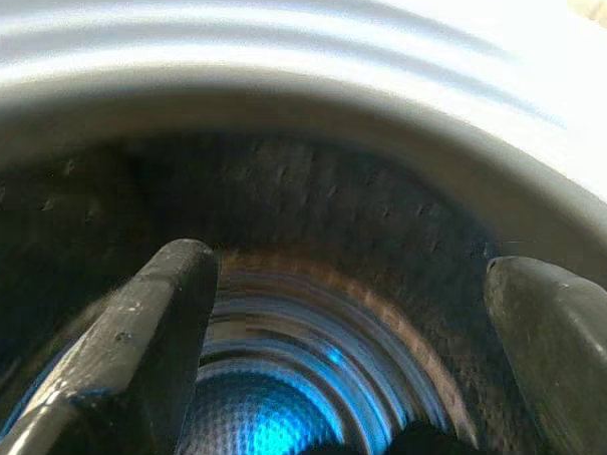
Q1. Tell me how far into the scene the washer drum at 290,407 sits, measured from the camera. Use cm. No need to be exact.
A1. Approx. 59cm

Q2. How far away from the viewer does the surface at 132,311 sit (cm)? No need to be exact.
A2. Approx. 6cm

Q3. What's the camera depth reading for the surface at 451,417 (cm)? No need to be exact.
A3. Approx. 53cm

Q4. depth of the surface at 605,332
Use cm. No need to be exact.
A4. Approx. 6cm

Q5. Not the pixel distance, the real one: how far is the washer drum at 290,407 from the surface at 451,417 (cm)? No need to be exact.
A5. Approx. 22cm

Q6. How far apart, point to point, are the surface at 326,282 and the surface at 262,377 (cm)? No need to be exact.
A6. Approx. 18cm

Q7. The surface at 558,123 — depth (cm)? No need to be exact.
A7. Approx. 17cm

